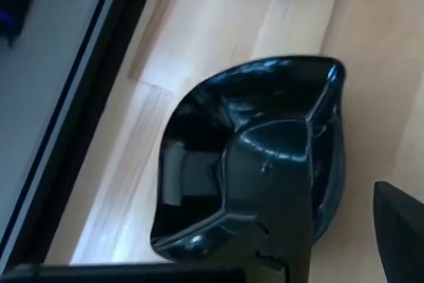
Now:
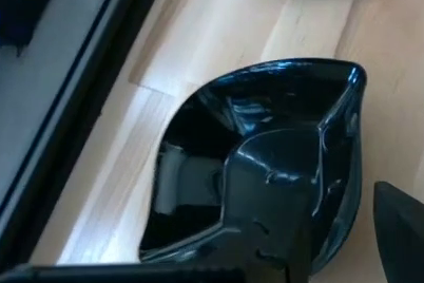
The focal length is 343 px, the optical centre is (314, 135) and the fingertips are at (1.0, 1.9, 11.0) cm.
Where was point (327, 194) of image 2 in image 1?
[315, 179]
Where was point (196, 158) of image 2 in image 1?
[196, 153]
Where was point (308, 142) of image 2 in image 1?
[297, 132]
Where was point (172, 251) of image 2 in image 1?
[180, 238]
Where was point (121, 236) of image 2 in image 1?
[133, 223]
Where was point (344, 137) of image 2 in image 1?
[327, 127]
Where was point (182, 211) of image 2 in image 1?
[187, 201]
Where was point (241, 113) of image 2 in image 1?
[235, 110]
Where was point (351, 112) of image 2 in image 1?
[333, 105]
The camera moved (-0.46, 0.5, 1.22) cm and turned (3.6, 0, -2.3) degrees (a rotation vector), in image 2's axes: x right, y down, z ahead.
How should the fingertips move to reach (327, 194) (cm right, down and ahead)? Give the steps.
Match in image 1: (315, 179)
Lens distortion: small
Corrected for the turn = (315, 179) rotated by (-3.6, 0, 2.3) degrees = (313, 201)
Shift in x = 313 − 327 = -14 px
Pixels from centre = 313 − 314 = -1 px
Depth = (focal length × move right − pixels from centre × move ahead) ÷ shift = (343 × (-0.46) − (-1) × 1.22) ÷ (-14) = (-157.78 − (-1.22)) ÷ (-14) = -156.56 ÷ (-14) = 11.2 cm
Right of the camera = (x − centre x) × depth ÷ focal length = (327 − 314) × 11.2 ÷ 343 = 0.4 cm
Down from the camera = (y − centre y) × depth ÷ focal length = (194 − 135) × 11.2 ÷ 343 = 1.9 cm
Offset = (right, down, depth) − fingertips = (0.4, 1.9, 11.2) − (1.0, 1.9, 11.0) = (-0.6, 0.0, 0.2) cm
Is that point where the fingertips would close? yes
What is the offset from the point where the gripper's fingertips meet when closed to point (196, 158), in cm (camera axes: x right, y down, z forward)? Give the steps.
Match in image 1: (196, 153)
Lens distortion: small, but the point shifts too little to triangulate reliably
Depth by eye ≈ 14.8 cm
Right of the camera = (x − centre x) × depth ÷ focal length = (196 − 314) × 14.8 ÷ 343 = -5.1 cm
Down from the camera = (y − centre y) × depth ÷ focal length = (158 − 135) × 14.8 ÷ 343 = 1.0 cm
Offset = (right, down, depth) − fingertips = (-5.1, 1.0, 14.8) − (1.0, 1.9, 11.0) = (-6.1, -0.9, 3.8) cm
Is that point where the fingertips would close? no
